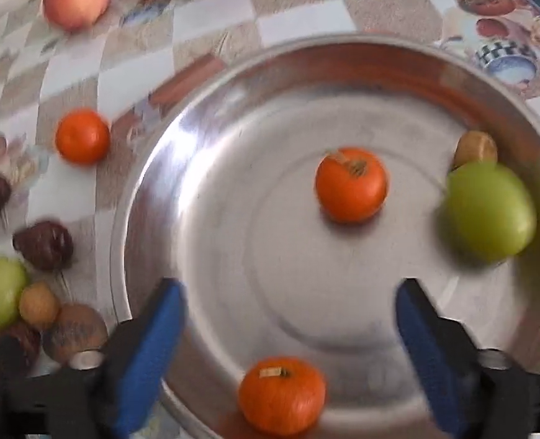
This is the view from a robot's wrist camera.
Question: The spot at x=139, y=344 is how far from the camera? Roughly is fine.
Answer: 0.08 m

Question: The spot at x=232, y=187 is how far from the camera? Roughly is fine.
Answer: 0.22 m

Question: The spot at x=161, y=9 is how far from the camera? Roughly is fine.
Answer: 0.29 m

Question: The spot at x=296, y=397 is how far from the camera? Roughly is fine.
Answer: 0.14 m

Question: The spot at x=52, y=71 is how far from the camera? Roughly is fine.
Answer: 0.29 m

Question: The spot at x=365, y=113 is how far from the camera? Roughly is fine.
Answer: 0.21 m

